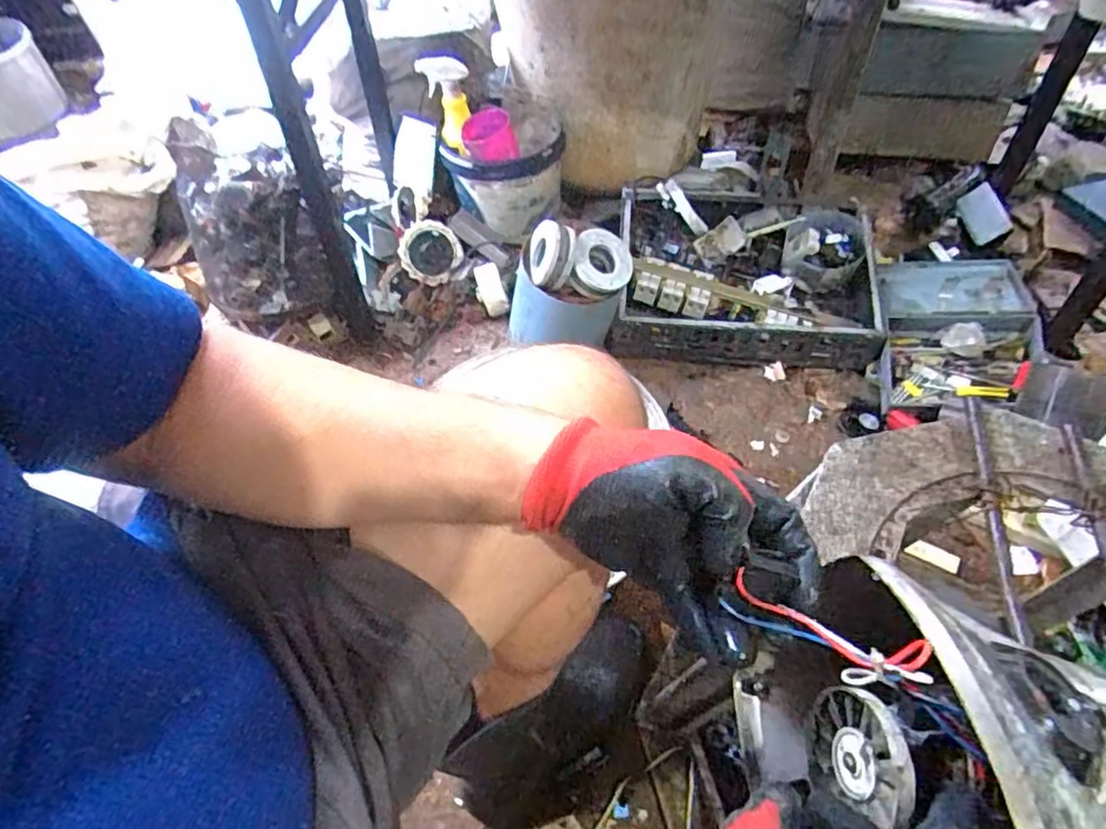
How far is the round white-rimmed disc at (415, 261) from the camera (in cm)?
111.0
